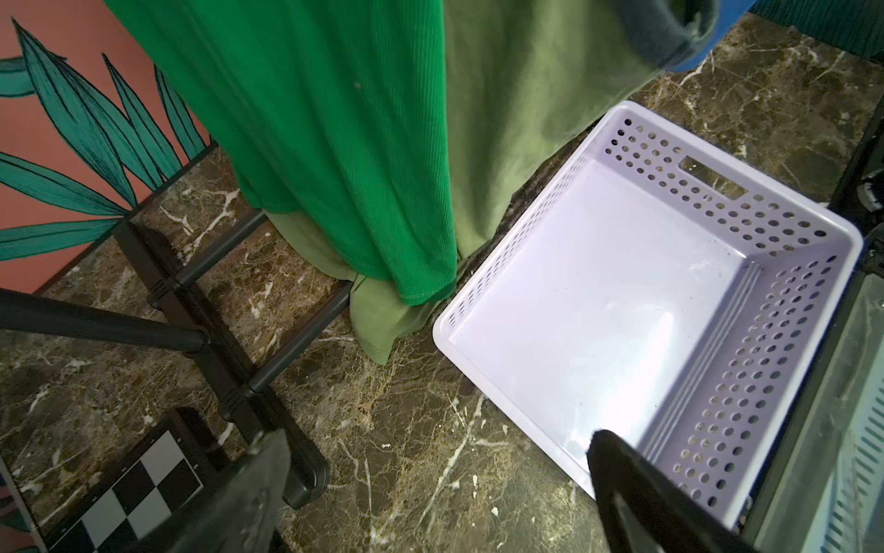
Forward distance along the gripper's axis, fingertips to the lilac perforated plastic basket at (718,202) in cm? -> 28.5 centimeters ahead.
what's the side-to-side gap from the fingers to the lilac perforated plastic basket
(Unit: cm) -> 32.5 centimeters to the right to line up with the lilac perforated plastic basket.
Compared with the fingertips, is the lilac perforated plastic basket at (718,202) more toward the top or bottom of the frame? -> The lilac perforated plastic basket at (718,202) is closer to the top edge than the fingertips.
